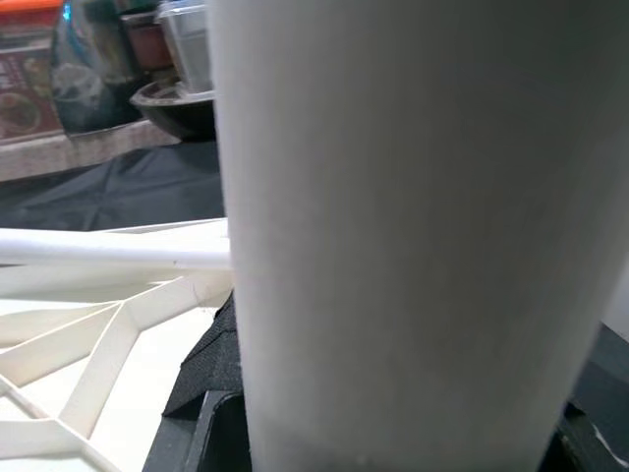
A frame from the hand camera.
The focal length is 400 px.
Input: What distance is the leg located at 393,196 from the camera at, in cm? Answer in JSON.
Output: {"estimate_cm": 4.2}
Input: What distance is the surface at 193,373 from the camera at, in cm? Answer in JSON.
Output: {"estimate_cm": 6.7}
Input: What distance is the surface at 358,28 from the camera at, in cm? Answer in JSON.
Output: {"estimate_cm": 3.7}
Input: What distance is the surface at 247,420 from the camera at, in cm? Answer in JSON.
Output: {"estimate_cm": 6.4}
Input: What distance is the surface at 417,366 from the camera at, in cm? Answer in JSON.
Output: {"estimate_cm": 5.1}
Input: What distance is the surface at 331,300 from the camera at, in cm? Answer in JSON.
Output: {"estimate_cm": 4.9}
